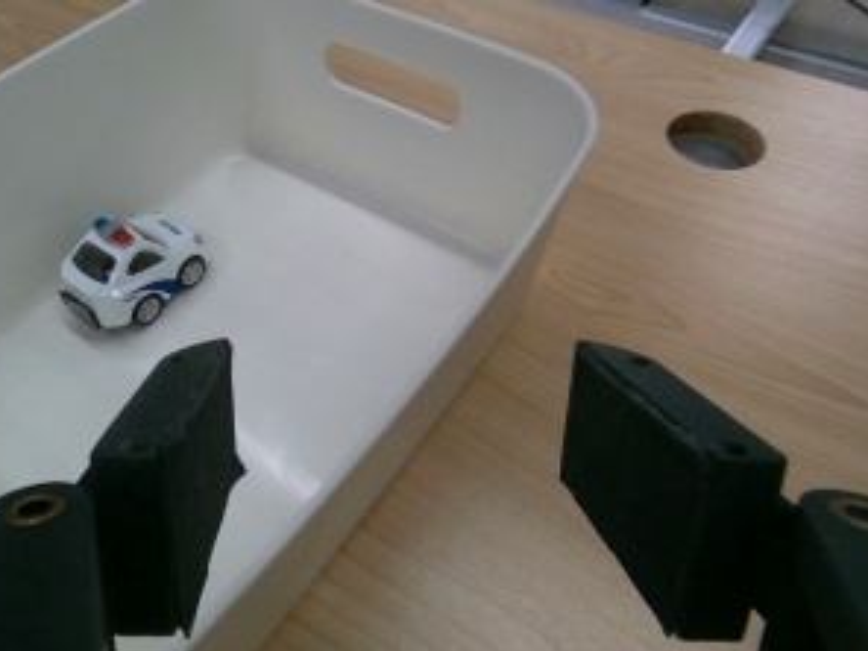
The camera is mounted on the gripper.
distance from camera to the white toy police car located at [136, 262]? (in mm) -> Depth: 267 millimetres.
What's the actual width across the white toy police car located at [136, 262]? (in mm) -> About 44 millimetres, judging by the image.
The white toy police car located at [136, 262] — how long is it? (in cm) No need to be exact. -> It measures roughly 6 centimetres.
